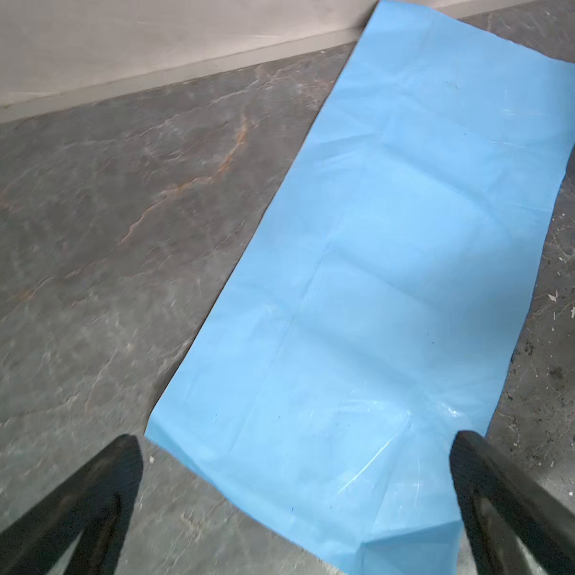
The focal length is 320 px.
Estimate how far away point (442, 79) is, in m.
0.379
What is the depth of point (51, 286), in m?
0.299
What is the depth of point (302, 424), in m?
0.282
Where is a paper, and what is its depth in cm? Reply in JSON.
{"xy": [350, 352], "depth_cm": 29.8}
